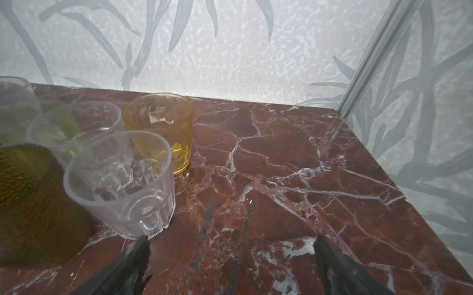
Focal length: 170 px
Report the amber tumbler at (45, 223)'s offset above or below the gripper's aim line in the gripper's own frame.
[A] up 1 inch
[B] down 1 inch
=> B
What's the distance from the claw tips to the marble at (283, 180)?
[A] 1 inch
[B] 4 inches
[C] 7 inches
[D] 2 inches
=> C
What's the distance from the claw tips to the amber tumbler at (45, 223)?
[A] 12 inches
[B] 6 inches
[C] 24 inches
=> B
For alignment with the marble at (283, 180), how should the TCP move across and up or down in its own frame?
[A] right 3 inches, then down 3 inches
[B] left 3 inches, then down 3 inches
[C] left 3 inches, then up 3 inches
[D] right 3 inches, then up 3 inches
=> A
